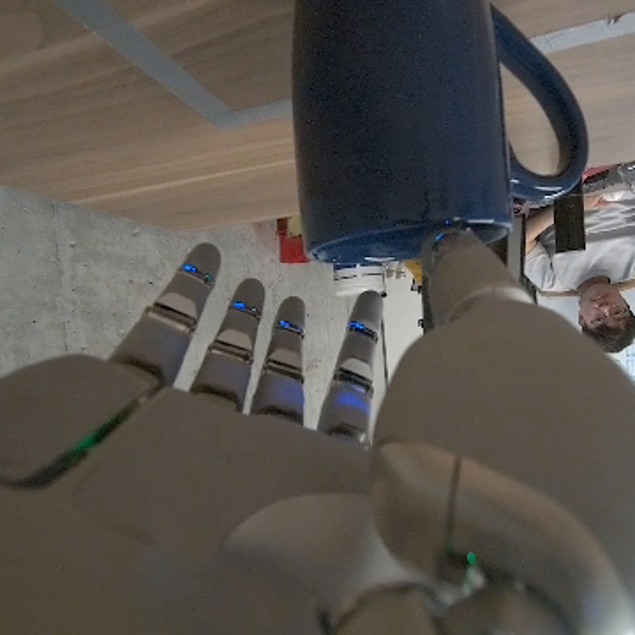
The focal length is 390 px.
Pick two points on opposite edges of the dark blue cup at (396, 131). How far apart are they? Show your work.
Real span ≈ 11.5 cm
Endpoints: (295, 131), (584, 131)
Span in pixels = 584 − 295 = 289 px
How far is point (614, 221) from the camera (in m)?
1.413
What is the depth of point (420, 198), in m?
0.120
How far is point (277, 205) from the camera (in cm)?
46.6
